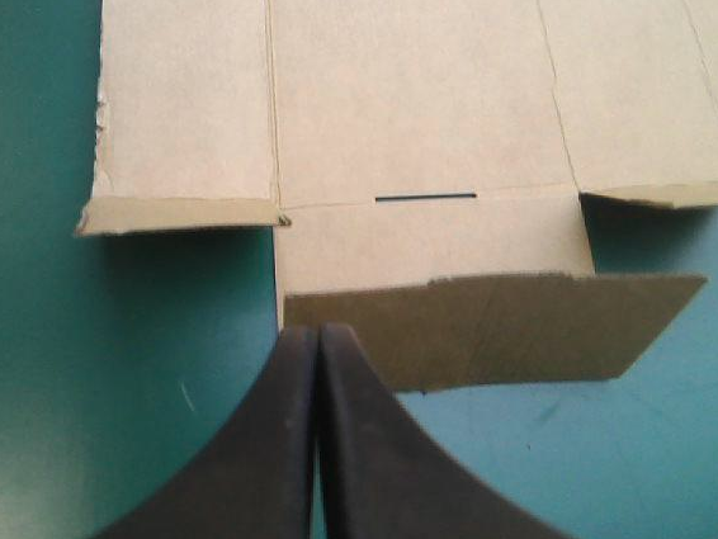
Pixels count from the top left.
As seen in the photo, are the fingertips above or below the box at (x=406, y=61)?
below
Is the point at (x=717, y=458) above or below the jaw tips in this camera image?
below
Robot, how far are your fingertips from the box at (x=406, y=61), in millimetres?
304
